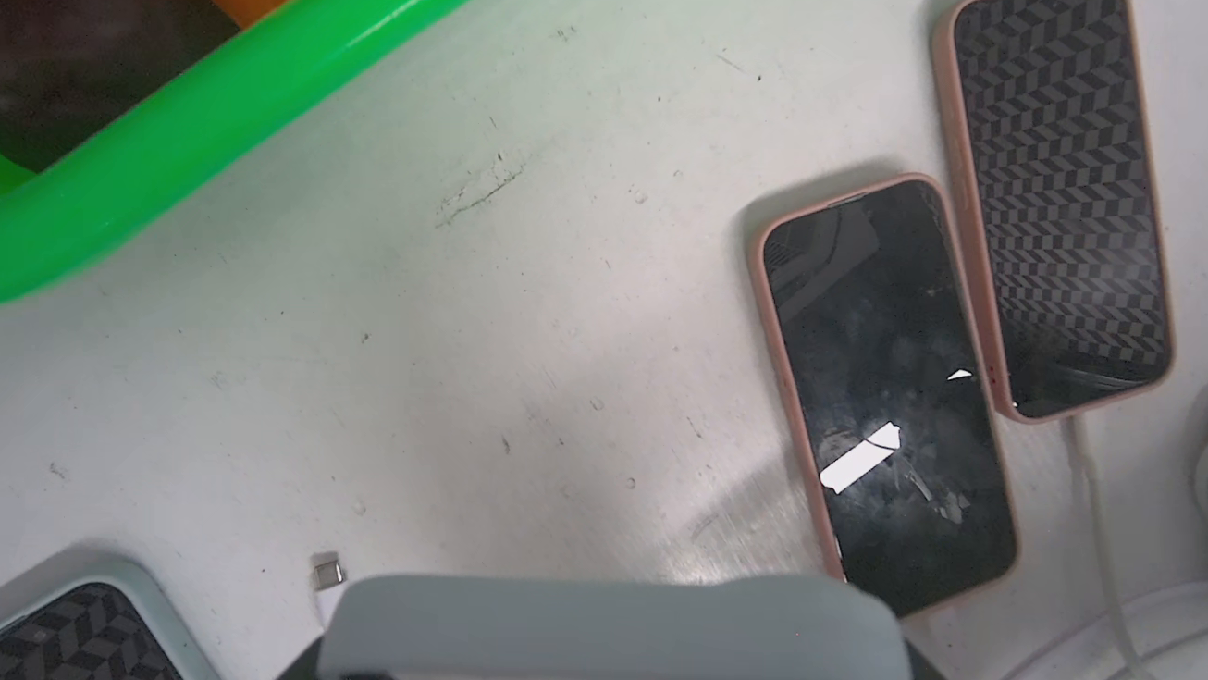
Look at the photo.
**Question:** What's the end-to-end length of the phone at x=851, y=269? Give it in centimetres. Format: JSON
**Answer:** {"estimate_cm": 14.7}

